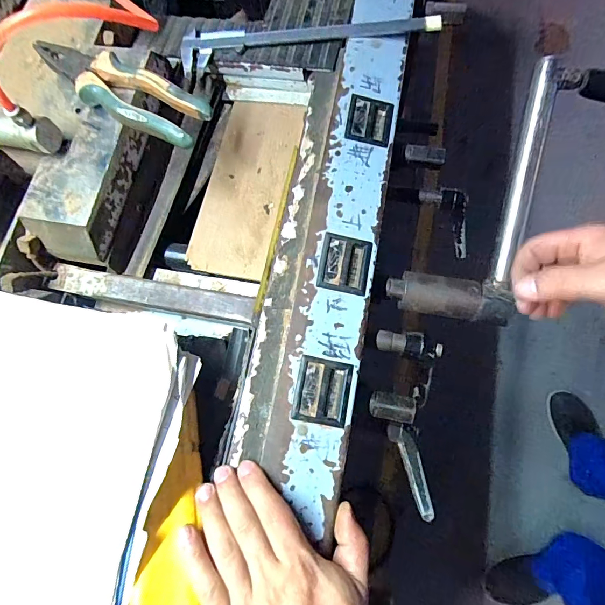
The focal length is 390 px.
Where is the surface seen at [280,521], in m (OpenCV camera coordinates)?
(-0.017, 0.167, 0.297)

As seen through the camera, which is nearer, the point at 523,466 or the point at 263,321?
the point at 263,321

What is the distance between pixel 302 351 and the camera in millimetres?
355

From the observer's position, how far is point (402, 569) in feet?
3.753

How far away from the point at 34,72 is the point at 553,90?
1.723 ft

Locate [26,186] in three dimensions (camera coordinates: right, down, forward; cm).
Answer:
(-26.7, -11.2, 37.7)

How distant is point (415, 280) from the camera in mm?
409

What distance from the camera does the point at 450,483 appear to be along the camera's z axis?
3.943ft

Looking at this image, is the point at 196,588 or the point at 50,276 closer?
the point at 196,588

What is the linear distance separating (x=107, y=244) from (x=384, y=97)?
336 millimetres

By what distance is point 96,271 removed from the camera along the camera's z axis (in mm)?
411

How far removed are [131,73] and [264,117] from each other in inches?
6.06

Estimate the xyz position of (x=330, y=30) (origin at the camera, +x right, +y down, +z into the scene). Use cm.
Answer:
(3.3, -31.6, 45.2)

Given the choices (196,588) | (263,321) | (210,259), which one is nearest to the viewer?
(196,588)

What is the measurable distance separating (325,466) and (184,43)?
0.488 metres

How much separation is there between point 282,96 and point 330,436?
40.0cm

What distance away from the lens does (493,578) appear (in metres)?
1.011

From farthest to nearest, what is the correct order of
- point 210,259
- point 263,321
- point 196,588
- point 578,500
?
point 578,500 → point 210,259 → point 263,321 → point 196,588

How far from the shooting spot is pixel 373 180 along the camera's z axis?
40.6 cm

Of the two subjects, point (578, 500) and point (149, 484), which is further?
point (578, 500)

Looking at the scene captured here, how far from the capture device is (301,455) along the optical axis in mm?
334

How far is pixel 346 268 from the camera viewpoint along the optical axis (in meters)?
0.379

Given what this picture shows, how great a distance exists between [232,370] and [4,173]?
0.279 metres
